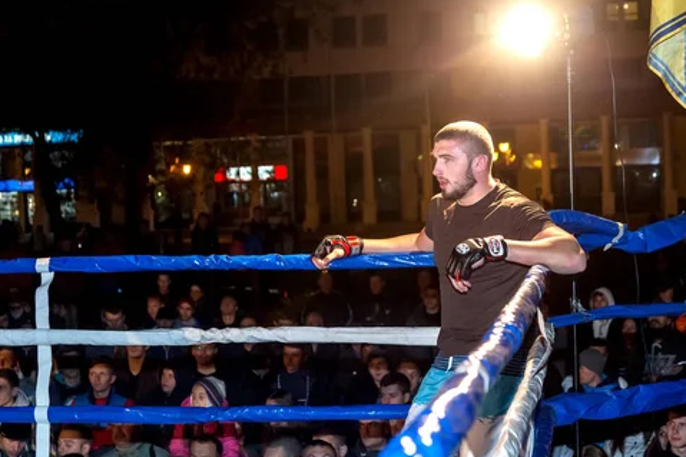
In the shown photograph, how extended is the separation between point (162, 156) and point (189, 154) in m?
3.44

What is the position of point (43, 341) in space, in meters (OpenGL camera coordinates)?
(-1.25, -0.47, -4.18)

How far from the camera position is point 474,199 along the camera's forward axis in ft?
12.3

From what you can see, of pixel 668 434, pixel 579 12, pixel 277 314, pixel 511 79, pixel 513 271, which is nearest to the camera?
pixel 513 271

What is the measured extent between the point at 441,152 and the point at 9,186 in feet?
125

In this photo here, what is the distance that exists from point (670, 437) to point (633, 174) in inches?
1331

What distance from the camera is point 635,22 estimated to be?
39.0m

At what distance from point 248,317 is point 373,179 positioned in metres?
27.8

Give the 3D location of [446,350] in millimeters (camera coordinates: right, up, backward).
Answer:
(382, -451, -3727)

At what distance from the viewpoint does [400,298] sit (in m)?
12.8

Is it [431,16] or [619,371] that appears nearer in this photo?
[619,371]

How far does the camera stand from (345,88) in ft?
125

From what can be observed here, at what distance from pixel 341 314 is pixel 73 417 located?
23.9ft

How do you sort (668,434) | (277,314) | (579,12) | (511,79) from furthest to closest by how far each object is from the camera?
(511,79), (277,314), (579,12), (668,434)

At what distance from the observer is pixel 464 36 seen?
1519 inches

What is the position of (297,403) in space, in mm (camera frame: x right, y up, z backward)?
(-348, -1329, -7635)

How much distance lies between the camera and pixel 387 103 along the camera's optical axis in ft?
123

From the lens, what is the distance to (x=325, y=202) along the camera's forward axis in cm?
3845

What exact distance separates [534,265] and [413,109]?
34.0 metres

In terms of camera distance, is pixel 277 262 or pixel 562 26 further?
pixel 562 26

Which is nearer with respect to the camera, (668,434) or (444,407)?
(444,407)

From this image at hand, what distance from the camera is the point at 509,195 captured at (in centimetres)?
371

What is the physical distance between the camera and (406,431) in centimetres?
144
